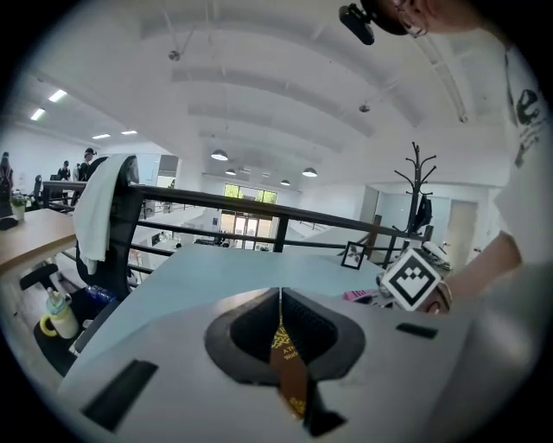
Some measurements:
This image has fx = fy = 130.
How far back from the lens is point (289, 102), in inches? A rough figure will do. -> About 105 inches.
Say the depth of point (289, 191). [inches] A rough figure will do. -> About 280 inches.
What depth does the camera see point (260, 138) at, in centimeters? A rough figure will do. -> About 444 centimeters.
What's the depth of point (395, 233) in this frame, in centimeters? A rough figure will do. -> About 118 centimeters.
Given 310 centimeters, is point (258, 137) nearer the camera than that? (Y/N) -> N.
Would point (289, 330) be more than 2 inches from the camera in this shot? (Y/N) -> Y.
